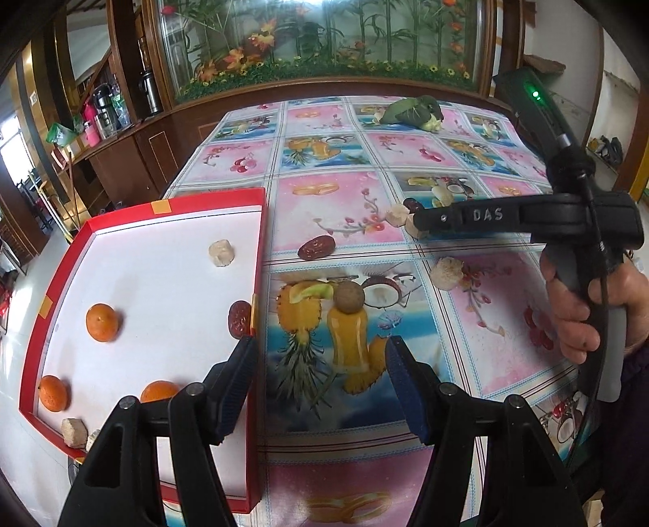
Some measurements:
the table at (357,195) depth estimate (inches) ... 10.7
the green leafy vegetable at (414,110) z-depth (inches) ... 15.4
camera distance the white floor at (179,300) minus the surface at (417,381) (inches) ... 4.0
depth of the pale chunk at (446,274) (inches) ... 7.1
